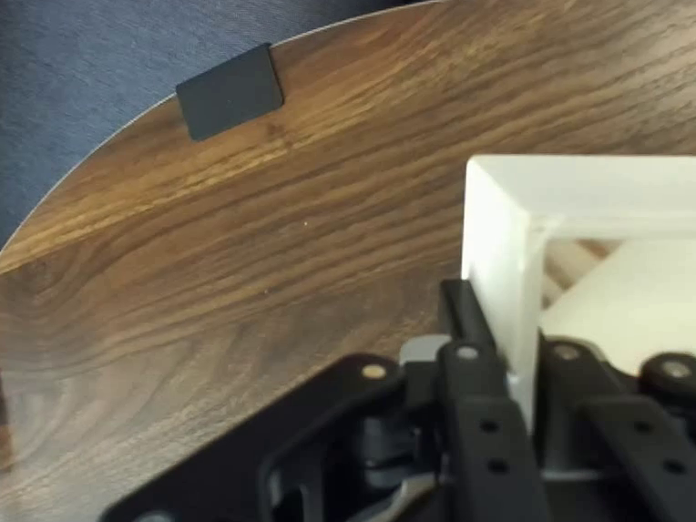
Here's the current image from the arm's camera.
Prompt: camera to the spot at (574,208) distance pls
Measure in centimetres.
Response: 12.8

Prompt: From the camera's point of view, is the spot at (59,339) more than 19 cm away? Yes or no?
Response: yes

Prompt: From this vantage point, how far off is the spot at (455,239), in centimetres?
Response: 27.4

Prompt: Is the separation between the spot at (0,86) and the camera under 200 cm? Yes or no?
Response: yes

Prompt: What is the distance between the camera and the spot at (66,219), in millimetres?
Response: 368

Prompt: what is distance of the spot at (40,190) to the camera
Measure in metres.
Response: 1.173

